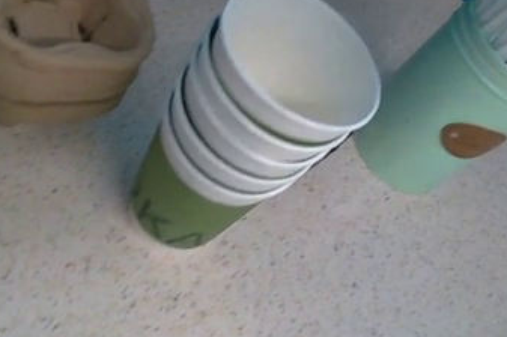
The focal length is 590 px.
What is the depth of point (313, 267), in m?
0.445
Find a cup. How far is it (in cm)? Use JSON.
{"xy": [455, 103], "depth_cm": 45.4}
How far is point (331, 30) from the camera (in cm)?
31.1
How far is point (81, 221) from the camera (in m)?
0.378
